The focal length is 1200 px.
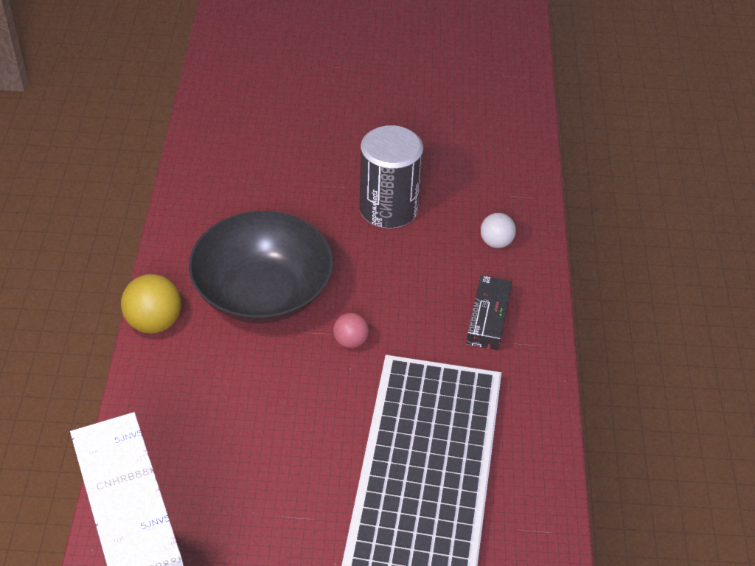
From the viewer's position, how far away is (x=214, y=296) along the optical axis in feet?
4.515

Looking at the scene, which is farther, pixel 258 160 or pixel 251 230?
pixel 258 160

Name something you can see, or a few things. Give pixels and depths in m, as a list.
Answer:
- ball (150, 304): 1.313 m
- box (489, 312): 1.366 m

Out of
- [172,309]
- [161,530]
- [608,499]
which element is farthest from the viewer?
[608,499]

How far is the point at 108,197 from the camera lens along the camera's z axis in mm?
2376

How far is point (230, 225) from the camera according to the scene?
1414mm

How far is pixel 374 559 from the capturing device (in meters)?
1.164

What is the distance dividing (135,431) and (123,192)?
4.648 ft

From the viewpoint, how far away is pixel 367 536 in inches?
46.43

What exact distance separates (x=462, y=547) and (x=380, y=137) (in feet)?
1.665

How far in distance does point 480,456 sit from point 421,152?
38.1cm

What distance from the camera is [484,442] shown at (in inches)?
49.59

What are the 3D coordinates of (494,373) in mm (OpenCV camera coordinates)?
(129, 100, 1320)

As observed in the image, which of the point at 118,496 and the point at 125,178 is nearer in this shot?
the point at 118,496

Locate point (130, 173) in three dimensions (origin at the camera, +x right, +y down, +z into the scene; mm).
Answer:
(-499, -222, 2422)

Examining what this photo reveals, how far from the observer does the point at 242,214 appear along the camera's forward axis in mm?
1416

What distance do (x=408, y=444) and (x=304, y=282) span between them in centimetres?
25.8

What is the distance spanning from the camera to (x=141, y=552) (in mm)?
959
